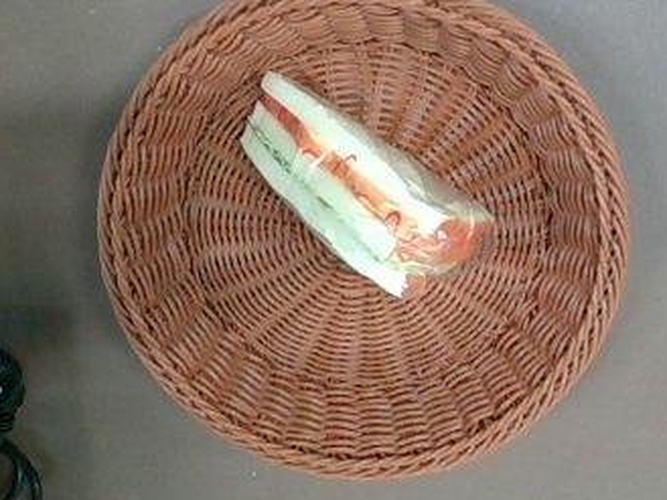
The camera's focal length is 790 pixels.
For this photo, is the basket at x=183, y=328 or the sandwich at x=361, y=187 closer to the camera? Format: JSON Answer: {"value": "sandwich"}
What's the straight distance from the basket at x=183, y=328 over to the sandwich at x=361, y=187 (millimeters)? Format: JSON Answer: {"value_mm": 168}
Under 900 mm from the camera, the surface at x=132, y=393? Format: JSON Answer: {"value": true}
